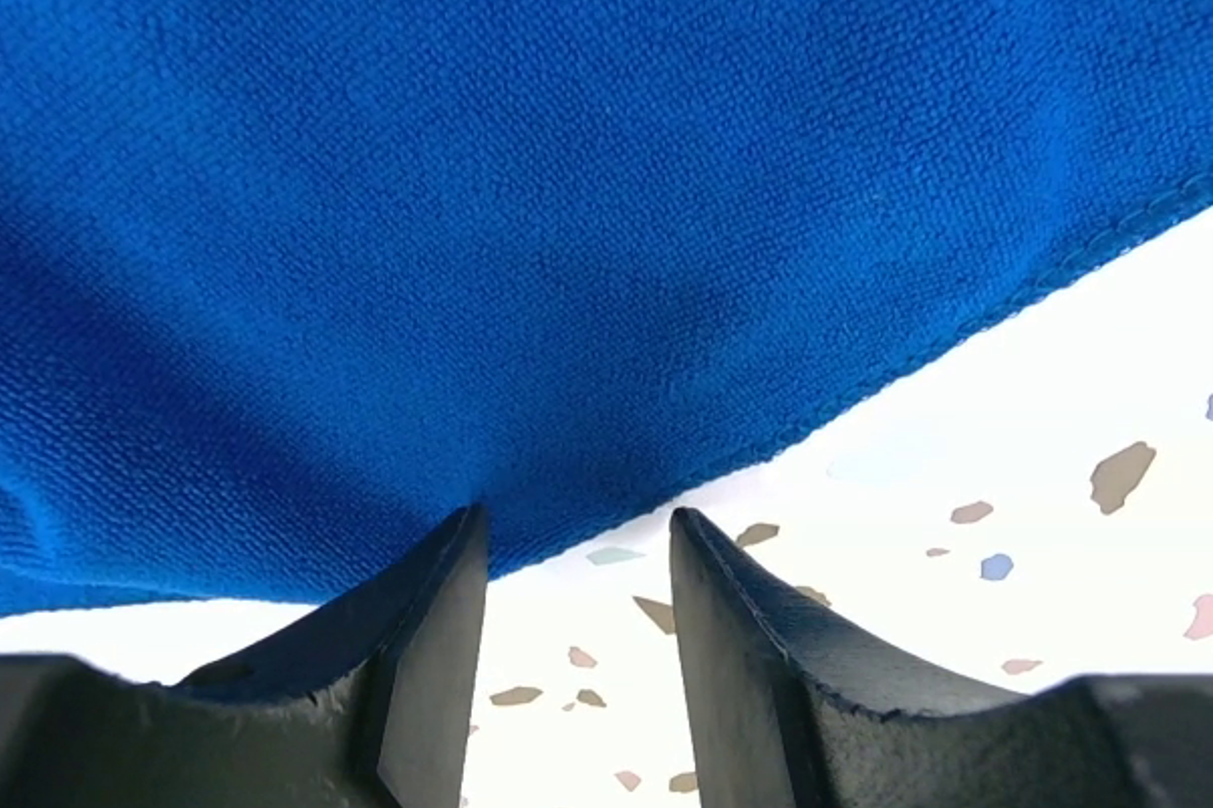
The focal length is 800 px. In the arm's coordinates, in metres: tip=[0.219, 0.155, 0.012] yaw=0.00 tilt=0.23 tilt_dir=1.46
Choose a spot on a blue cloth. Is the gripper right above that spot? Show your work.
Blue cloth: at (333, 242)
Where the gripper would land: (576, 514)
Gap right in the picture ≈ -0.036 m
Gap up in the picture ≈ 0.056 m
Picture right, in the arm's axes = (cos(yaw), sin(yaw)) = (cos(0.00), sin(0.00)) = (1.000, 0.000)
Picture up, in the arm's axes = (-sin(yaw), cos(yaw)) = (0.000, 1.000)
Move = gap right · picture right + gap up · picture up = -0.036 · (1.000, 0.000) + 0.056 · (0.000, 1.000) = (-0.036, 0.056) m
New position = tip + move = (0.219, 0.155) + (-0.036, 0.056) = (0.183, 0.211) m
Length of the move = √((-0.036)² + 0.056²) = 0.067 m
Lined up (within 0.02 m)? 0.067 ≥ 0.02, so no
